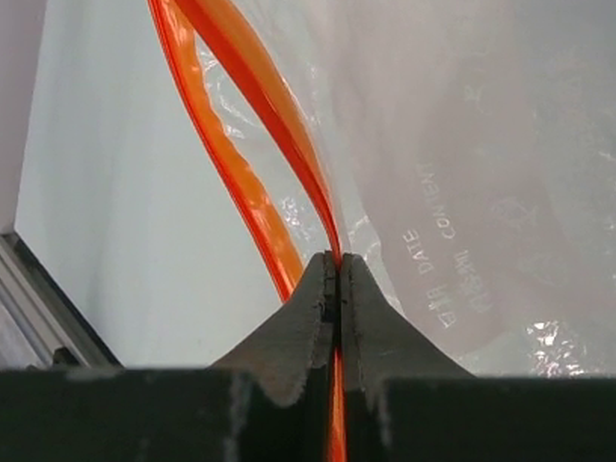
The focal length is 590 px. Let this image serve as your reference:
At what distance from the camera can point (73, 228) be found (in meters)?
0.62

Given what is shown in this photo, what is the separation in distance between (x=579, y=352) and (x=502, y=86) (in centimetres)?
12.9

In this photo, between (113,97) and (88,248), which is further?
(88,248)

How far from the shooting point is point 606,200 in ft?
0.84

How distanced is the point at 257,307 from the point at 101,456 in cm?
40.3

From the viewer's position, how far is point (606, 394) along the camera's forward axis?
0.03m

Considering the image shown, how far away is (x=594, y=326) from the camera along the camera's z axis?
0.26 meters

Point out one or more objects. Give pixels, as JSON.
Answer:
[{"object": "orange zipper", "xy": [233, 41]}, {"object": "clear pouch", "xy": [459, 86]}]

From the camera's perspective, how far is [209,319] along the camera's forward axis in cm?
47.5

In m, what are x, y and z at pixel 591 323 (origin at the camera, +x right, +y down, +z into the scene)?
(0.130, 0.043, 0.265)

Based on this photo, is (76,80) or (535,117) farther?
(76,80)

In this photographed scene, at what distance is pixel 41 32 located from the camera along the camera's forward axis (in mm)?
663

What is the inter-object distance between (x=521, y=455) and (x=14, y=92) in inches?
29.89

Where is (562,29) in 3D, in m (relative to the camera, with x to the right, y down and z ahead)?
(0.117, -0.093, 0.259)

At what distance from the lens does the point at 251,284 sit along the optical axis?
0.43 meters

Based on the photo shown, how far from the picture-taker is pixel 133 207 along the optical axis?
1.756 feet

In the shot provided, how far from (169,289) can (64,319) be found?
20.7 cm
